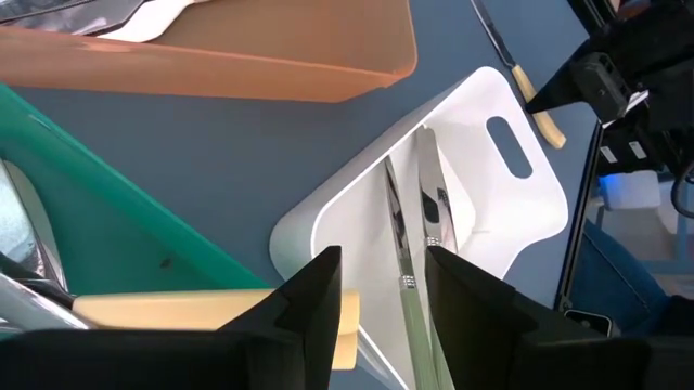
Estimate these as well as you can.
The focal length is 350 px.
Estimate how far from the lens the green tray near [131, 249] is. Measure in cm. Tell me briefly.
Around 18.4 centimetres.
what sideways move puts the gripper in line with the white tray near [512, 212] (cm)? Tell me briefly.
Roughly 12.7 centimetres to the right.
how far ahead along the gripper direction is the white tray near [512, 212]
Measure in cm. Tell me briefly.
Around 17.9 centimetres forward.
What's the left-right separation from the fingertips to the pale yellow utensil handle near [550, 131] (cm)? Reply in plain English.
Roughly 22.2 centimetres to the right for the pale yellow utensil handle near [550, 131].
fingertips to the pale yellow utensil handle near [550, 131], forward component along the gripper's pointing direction only (cm)? Tell me briefly.
About 31.4 centimetres along the axis.
How far left/right must the TCP travel to sit in line with the green tray near [131, 249] (cm)? Tell me briefly.
From here, 12.6 centimetres to the left.
